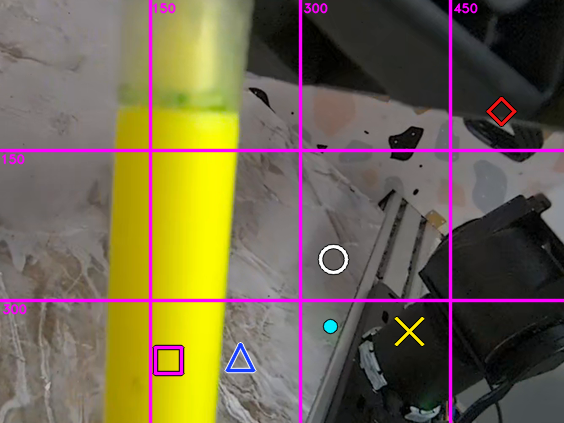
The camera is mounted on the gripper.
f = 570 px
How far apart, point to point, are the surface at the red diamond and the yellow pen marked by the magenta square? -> 6.1 cm
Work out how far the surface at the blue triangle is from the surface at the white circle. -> 18.5 cm
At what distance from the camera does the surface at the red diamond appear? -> 9.4 cm
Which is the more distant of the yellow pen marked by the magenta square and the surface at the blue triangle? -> The surface at the blue triangle
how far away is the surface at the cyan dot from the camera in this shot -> 46.1 cm
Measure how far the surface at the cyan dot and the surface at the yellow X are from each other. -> 6.6 cm
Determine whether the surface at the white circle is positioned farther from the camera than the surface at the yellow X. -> Yes
